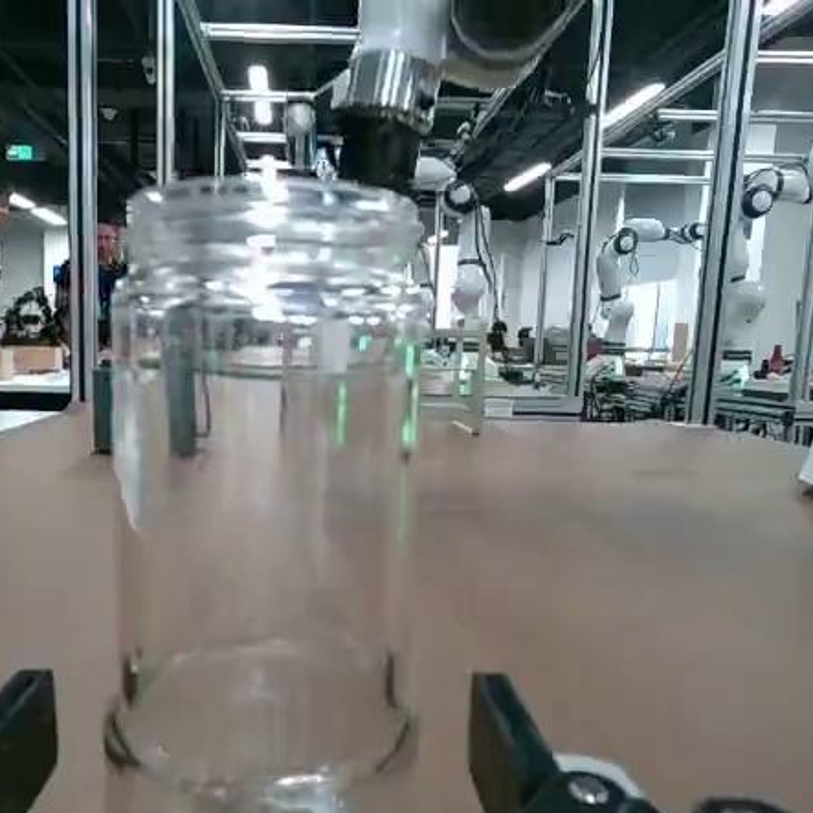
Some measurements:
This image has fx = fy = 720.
<question>Which way should you move, and how far in each direction, so you point directly at the bottle at x=268, y=316?</question>
<answer>0.1 inches right; 3.0 inches up</answer>
<question>In this picture, how far from the camera is the bottle at x=268, y=316?</question>
<answer>4.3 inches</answer>
